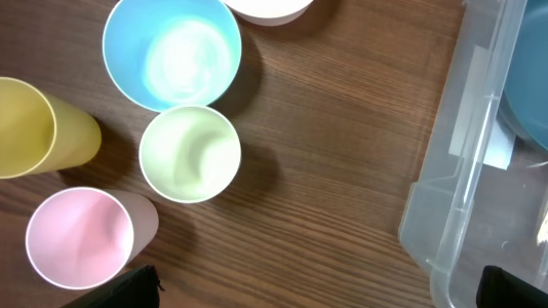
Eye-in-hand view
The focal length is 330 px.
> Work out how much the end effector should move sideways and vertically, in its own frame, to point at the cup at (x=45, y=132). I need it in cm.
To line the gripper up with the cup at (x=45, y=132) in its own frame, it should move 27.1cm to the left and 4.3cm down.
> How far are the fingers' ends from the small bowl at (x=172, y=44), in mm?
It measures 323mm.
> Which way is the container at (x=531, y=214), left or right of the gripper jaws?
Right.
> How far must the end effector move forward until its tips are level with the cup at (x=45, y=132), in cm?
Approx. 23.3cm.
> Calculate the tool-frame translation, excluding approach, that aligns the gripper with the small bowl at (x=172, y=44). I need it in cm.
Move the gripper 15.0cm to the left and 3.3cm up.
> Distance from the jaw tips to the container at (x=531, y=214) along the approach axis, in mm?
236mm forward.
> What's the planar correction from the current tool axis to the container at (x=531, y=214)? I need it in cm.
Aligning the claw with the container at (x=531, y=214) in the gripper frame takes 23.4cm to the right and 13.9cm down.
